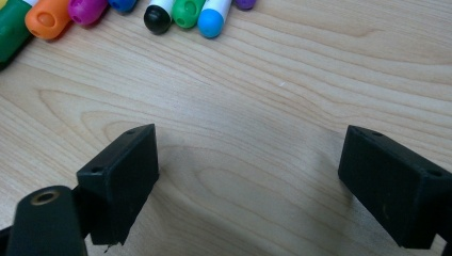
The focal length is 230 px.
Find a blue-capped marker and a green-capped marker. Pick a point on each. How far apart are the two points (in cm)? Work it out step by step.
Blue-capped marker: pixel (211, 11), depth ≈ 13.1 cm
Green-capped marker: pixel (183, 21), depth ≈ 13.6 cm
Offset across the image ≈ 1.7 cm
Depth offset = 13.6 − 13.1 = 0.5 cm
Straight-line distance = √(offset across the image² + depth offset²) = √(1.7² + 0.5²) = 1.8 cm
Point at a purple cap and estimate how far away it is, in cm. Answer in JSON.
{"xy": [80, 11], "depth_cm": 13.5}
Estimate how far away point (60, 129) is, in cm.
11.3
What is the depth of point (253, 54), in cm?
13.5
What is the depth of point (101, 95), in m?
0.122
